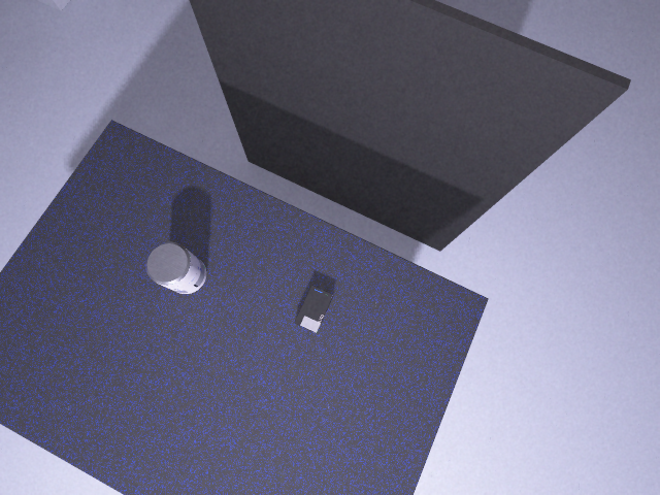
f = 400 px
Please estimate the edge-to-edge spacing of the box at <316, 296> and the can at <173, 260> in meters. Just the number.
0.190
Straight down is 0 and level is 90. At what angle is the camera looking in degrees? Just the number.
15
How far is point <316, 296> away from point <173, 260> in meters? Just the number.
0.256
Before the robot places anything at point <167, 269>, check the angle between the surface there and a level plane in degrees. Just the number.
0
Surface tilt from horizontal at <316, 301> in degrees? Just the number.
0
